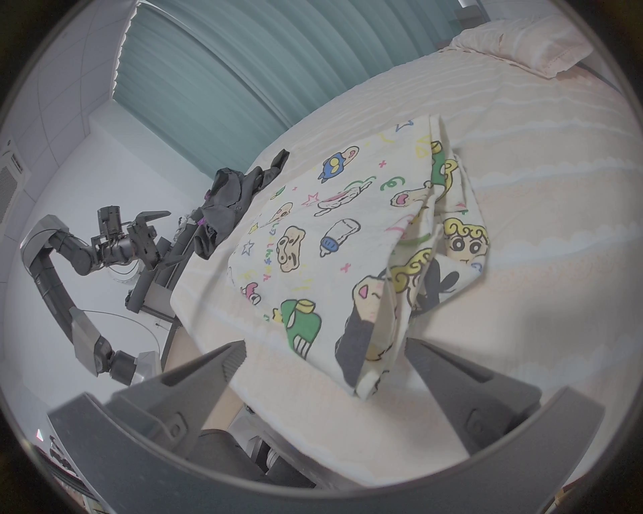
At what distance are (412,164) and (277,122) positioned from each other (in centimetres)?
181.6

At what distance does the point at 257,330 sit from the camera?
0.187 meters

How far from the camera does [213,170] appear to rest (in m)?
2.048

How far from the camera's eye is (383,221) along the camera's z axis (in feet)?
0.364

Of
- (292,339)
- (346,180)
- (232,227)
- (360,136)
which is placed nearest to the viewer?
(292,339)

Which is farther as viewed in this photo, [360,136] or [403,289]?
[360,136]

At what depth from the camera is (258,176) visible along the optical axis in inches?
21.15

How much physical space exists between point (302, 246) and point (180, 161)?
291.5 centimetres

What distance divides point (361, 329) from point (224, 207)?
58.0 cm

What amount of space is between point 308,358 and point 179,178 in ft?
9.420

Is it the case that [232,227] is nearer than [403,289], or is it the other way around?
[403,289]

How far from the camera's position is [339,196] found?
171mm

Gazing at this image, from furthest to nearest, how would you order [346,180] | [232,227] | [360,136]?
[232,227], [360,136], [346,180]

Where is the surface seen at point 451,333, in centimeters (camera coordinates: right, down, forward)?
(7.7, 4.5, 8.3)

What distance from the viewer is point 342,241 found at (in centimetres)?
12.0

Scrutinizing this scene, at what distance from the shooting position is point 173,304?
0.664 metres

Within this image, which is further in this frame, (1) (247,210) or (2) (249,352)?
(1) (247,210)

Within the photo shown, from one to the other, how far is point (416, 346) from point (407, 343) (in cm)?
1.2

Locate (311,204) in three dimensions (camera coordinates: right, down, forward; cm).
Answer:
(-1.1, -6.0, 19.3)

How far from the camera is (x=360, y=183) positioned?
163 millimetres

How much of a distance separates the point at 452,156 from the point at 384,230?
4.24 inches

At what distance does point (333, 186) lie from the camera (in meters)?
0.189

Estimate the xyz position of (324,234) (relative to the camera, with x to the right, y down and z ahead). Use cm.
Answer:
(0.2, -1.8, 13.9)
